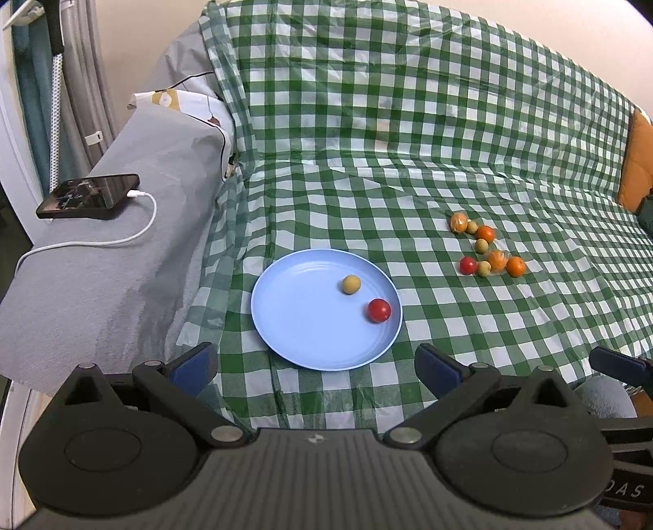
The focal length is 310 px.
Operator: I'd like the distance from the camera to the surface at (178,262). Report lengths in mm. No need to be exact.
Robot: 382 mm
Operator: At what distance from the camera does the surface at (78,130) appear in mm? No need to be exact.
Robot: 587 mm
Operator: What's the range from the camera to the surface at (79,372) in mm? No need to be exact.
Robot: 73 mm
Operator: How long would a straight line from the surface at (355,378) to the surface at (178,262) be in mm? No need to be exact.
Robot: 275 mm
